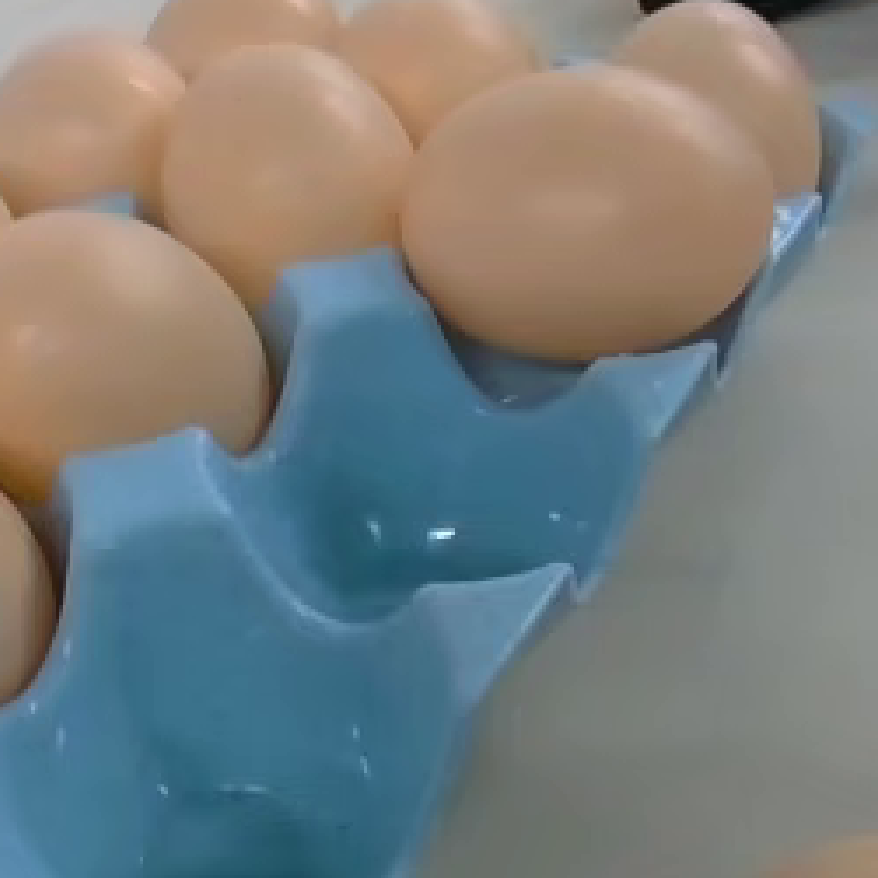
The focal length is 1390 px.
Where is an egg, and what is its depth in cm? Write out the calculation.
Pixel: (589, 215)
Opposite edges: (408, 243), (770, 182)
Size in the image = √((770 − 408)² + (243 − 182)²) = 367 px
Actual size ≈ 4.9 cm
Depth = focal length × actual size ÷ size in the image = 1390 × 4.9 ÷ 367 = 18.6 cm
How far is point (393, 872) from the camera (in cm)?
14.5
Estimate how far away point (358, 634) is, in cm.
15.4
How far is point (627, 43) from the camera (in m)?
0.22
